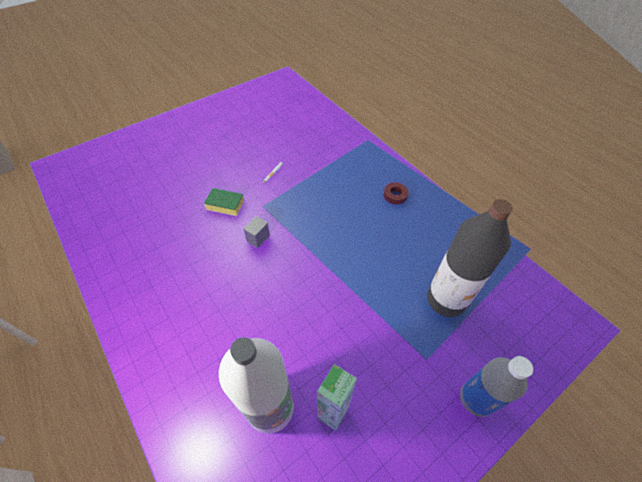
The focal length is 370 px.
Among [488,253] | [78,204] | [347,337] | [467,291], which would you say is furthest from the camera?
[78,204]

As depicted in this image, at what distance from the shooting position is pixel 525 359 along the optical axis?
558 millimetres

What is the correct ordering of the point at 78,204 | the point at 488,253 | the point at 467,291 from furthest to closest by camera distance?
the point at 78,204
the point at 467,291
the point at 488,253

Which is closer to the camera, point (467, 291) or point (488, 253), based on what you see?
point (488, 253)

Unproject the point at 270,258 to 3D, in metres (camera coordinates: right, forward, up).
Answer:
(-0.120, 0.893, -0.041)

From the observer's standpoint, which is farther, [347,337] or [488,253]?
[347,337]

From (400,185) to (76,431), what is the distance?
4.887 feet

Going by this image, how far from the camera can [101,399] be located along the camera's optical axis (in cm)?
147.7

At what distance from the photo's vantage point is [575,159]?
230.7 cm

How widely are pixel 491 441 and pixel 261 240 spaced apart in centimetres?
62.3

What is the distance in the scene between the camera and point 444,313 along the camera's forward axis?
2.606ft

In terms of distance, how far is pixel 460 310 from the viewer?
0.778 meters

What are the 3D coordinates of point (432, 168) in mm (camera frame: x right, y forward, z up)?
(678, 2257, 440)

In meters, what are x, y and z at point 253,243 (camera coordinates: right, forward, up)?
(-0.162, 0.903, -0.007)

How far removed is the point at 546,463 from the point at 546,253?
0.979m

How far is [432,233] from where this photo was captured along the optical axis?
3.069 ft

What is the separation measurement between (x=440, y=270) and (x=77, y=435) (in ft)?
4.891

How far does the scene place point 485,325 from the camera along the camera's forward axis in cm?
79.4

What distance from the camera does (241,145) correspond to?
44.54 inches

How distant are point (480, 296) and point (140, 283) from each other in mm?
769

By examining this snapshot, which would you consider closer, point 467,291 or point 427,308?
point 467,291

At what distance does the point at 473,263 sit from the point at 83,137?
2.625m

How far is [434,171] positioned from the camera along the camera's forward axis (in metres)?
2.241
